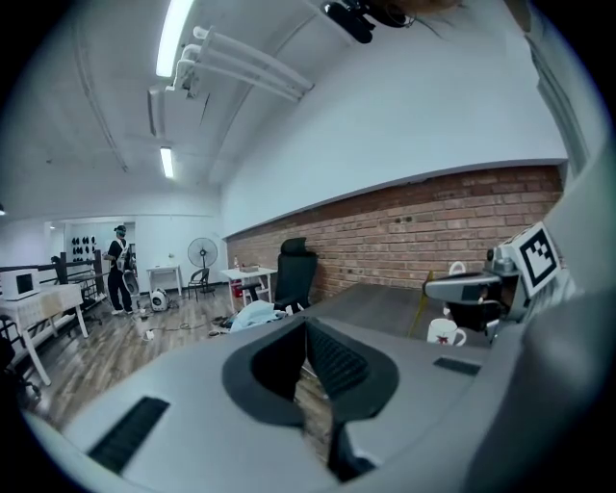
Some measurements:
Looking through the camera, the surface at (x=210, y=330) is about 1.550 meters away.
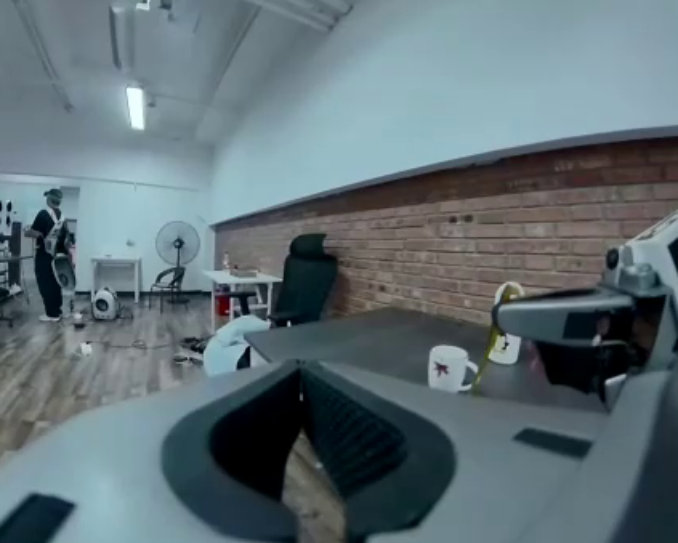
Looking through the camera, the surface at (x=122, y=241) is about 3.026 meters away.
